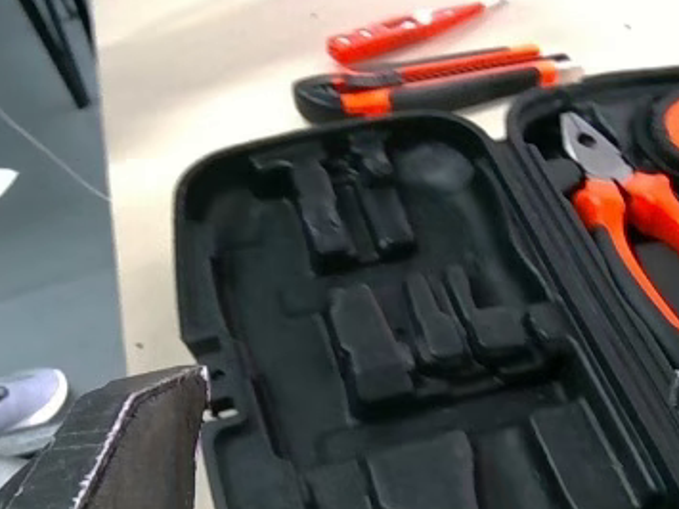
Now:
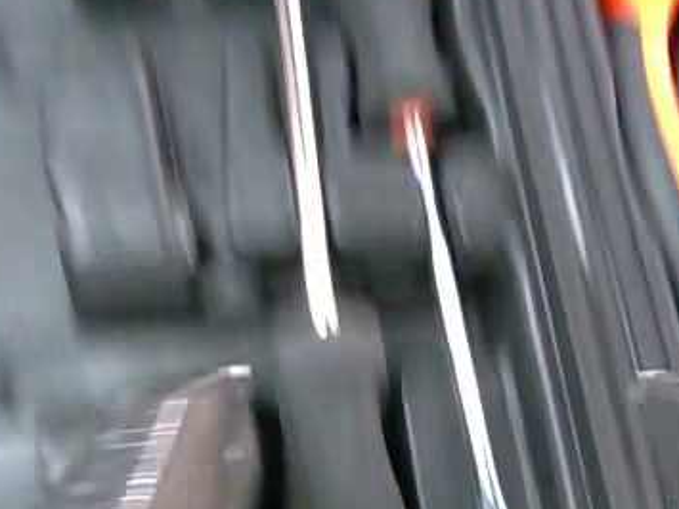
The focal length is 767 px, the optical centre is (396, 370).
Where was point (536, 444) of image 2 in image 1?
[608, 432]
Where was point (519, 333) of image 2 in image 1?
[587, 384]
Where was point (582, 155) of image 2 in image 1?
[596, 294]
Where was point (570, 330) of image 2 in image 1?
[611, 371]
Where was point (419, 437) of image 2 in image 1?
[547, 439]
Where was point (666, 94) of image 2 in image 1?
[629, 257]
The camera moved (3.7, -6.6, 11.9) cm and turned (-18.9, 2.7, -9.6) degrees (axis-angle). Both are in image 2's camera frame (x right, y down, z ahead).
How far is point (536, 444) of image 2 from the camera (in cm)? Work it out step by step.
Same point in image 1: (608, 432)
Lens distortion: small
Without the rotation = (608, 432) rotated by (18.9, -2.7, 9.6) degrees = (581, 209)
Shift in y = 209 - 444 = -235 px
Pixels from centre = 209 - 370 = -161 px
Depth = (focal length * move down - pixels from centre * move ahead) / shift = (767 * (-6.6) - (-161) * 11.9) / (-235) = (-5062.2 - (-1915.9)) / (-235) = -3146.3 / (-235) = 13.4 cm
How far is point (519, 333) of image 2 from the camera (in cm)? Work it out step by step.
Same point in image 1: (587, 384)
Lens distortion: small
Without the rotation = (587, 384) rotated by (18.9, -2.7, 9.6) degrees = (573, 156)
Shift in y = 156 - 333 = -177 px
Pixels from centre = 156 - 370 = -214 px
Depth = (focal length * move down - pixels from centre * move ahead) / shift = (767 * (-6.6) - (-214) * 11.9) / (-177) = (-5062.2 - (-2546.6)) / (-177) = -2515.6 / (-177) = 14.2 cm
